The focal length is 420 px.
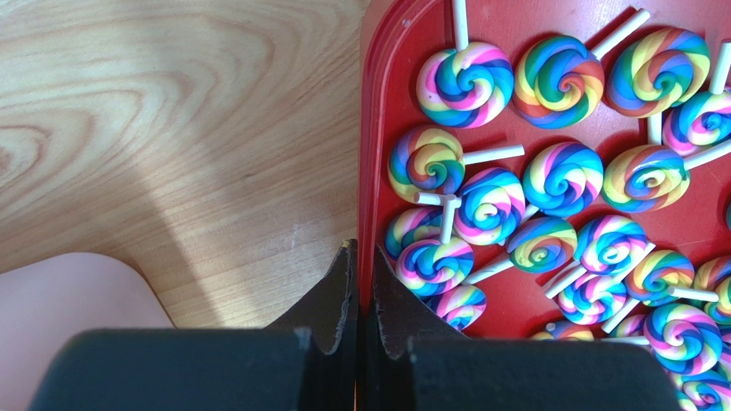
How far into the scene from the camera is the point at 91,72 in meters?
0.143

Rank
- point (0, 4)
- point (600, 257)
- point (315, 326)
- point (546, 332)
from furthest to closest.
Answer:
point (546, 332)
point (600, 257)
point (0, 4)
point (315, 326)

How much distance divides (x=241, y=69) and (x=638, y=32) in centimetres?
13.4

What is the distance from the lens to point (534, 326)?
0.185 m

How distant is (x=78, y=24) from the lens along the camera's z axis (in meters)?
0.136

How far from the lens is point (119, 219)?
16.4 cm

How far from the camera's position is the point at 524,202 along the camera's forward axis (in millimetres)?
159

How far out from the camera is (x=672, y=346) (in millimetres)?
179

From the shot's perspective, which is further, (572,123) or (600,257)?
(600,257)

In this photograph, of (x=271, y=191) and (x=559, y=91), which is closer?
(x=559, y=91)

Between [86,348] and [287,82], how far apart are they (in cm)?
13.2

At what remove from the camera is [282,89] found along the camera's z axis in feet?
0.502

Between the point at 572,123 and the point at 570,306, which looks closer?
the point at 572,123

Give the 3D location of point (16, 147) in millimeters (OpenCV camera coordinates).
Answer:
(-125, -21, 149)

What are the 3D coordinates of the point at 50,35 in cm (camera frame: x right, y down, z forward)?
(-10.4, -5.6, 13.7)

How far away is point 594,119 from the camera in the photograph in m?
0.148

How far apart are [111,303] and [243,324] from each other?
0.194 feet

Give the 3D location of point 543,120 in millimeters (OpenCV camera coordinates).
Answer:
(60, -29, 141)

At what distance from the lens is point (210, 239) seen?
0.172 meters

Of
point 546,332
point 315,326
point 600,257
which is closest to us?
point 315,326

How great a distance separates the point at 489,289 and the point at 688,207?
0.083 metres

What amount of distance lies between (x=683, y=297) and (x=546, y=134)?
0.318ft
